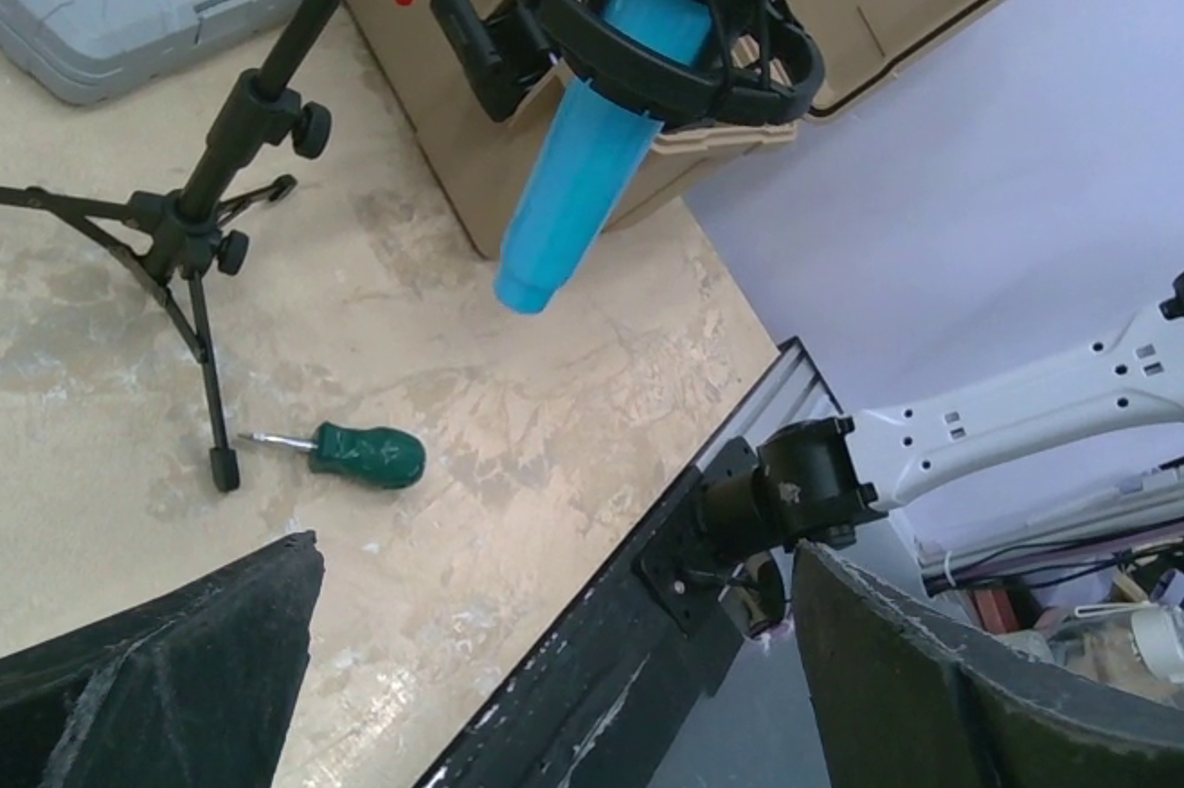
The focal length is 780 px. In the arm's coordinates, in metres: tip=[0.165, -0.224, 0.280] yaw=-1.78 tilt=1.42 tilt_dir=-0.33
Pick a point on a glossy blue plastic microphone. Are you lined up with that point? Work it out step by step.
Glossy blue plastic microphone: at (600, 137)
Where the gripper would land if lowered straight down: (167, 732)
Offset right in the image ~ 0.023 m
Offset up in the image ~ 0.149 m
Image right, in the arm's axes = (cos(yaw), sin(yaw)) = (cos(-1.78), sin(-1.78)) = (-0.208, -0.978)
Image up, in the arm's axes = (-sin(yaw), cos(yaw)) = (0.978, -0.208)
Move = offset right * image right + offset up * image up = 0.023 * (-0.208, -0.978) + 0.149 * (0.978, -0.208) = (0.141, -0.053) m
New position = tip + move = (0.165, -0.224) + (0.141, -0.053) = (0.306, -0.277) m
Length of the move = sqrt(0.141**2 + (-0.053)**2) = 0.151 m
Lined up (within 0.02 m)? 0.151 >= 0.02, so no
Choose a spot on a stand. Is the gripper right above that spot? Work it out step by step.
Stand: at (186, 214)
Where the gripper would land if lowered straight down: (167, 732)
Offset right in the image ~ -0.065 m, ignoring height (the point only appears right of the landing spot because of the viewpoint)
Offset up in the image ~ 0.198 m
Image right, in the arm's axes = (cos(yaw), sin(yaw)) = (cos(-1.78), sin(-1.78)) = (-0.208, -0.978)
Image up, in the arm's axes = (-sin(yaw), cos(yaw)) = (0.978, -0.208)
Move = offset right * image right + offset up * image up = -0.065 * (-0.208, -0.978) + 0.198 * (0.978, -0.208) = (0.207, 0.022) m
New position = tip + move = (0.165, -0.224) + (0.207, 0.022) = (0.372, -0.202) m
Length of the move = sqrt(0.207**2 + 0.022**2) = 0.208 m
Lined up (within 0.02 m)? 0.208 >= 0.02, so no
